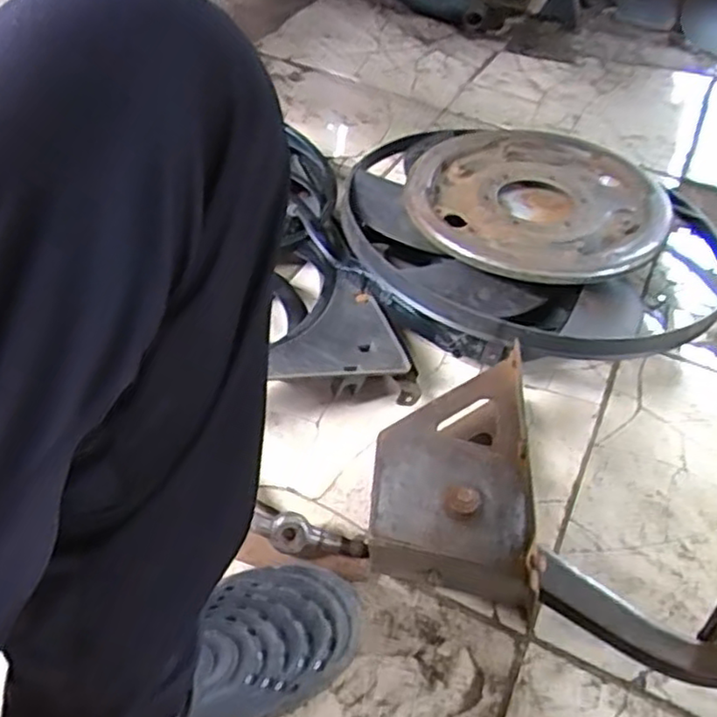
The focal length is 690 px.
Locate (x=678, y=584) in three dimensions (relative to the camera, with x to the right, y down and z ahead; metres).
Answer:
(0.272, 0.192, 0.590)

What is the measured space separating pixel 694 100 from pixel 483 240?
550mm

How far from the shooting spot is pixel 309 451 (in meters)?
0.691

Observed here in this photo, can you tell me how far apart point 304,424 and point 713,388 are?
427 millimetres

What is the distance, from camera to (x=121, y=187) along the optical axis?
0.904 feet

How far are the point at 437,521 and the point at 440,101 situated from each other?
2.427 ft

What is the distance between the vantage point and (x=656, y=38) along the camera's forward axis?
1.039 metres

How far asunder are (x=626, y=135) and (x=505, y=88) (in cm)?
20.5

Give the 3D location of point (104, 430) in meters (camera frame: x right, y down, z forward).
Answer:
(-0.114, 0.032, 0.311)

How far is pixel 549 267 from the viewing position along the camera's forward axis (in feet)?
2.171

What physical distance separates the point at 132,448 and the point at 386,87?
0.944 m

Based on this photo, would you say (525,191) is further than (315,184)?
No

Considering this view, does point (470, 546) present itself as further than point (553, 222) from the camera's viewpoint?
No

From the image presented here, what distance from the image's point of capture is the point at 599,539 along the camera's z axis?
0.618 meters

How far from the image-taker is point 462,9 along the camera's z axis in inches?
44.22

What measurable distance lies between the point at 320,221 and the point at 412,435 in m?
0.342

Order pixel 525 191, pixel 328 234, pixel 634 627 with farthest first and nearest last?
pixel 328 234 → pixel 525 191 → pixel 634 627

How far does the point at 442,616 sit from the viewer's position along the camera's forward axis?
581 millimetres

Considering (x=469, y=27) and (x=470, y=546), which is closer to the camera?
(x=470, y=546)

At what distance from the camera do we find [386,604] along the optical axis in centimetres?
58.7

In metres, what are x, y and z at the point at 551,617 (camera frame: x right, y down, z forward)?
(0.157, 0.211, 0.565)

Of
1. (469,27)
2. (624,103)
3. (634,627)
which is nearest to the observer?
(634,627)

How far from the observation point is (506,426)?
1.995 ft
